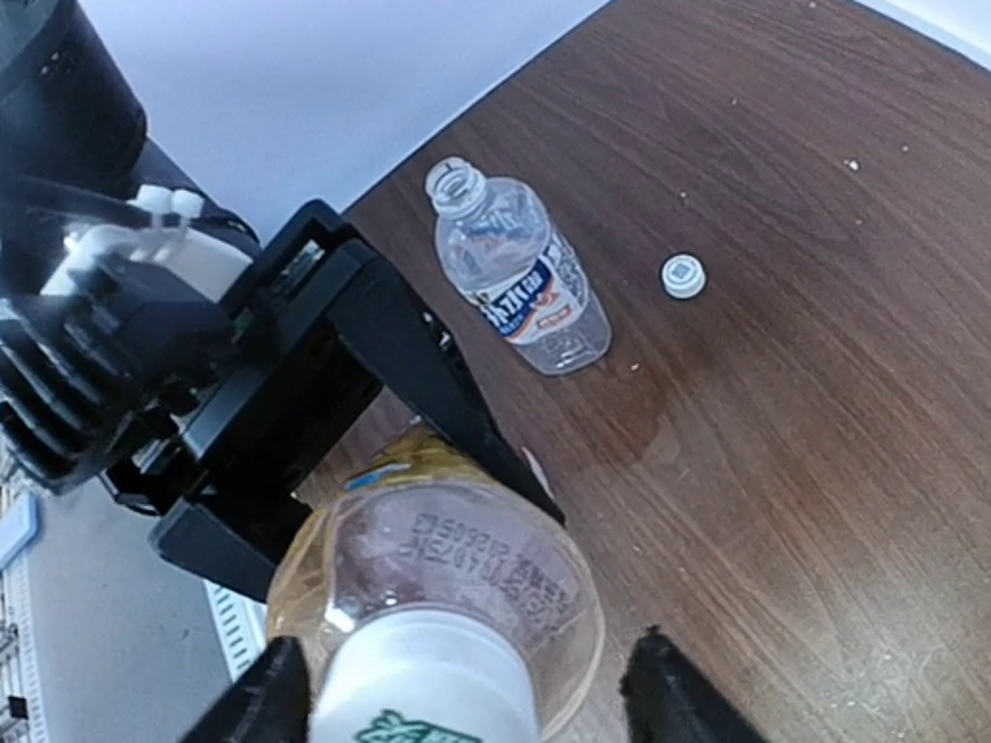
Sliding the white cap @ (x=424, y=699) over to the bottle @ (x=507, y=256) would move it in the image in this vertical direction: up.
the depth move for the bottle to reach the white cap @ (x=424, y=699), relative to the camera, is closer
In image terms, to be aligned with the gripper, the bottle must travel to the left.
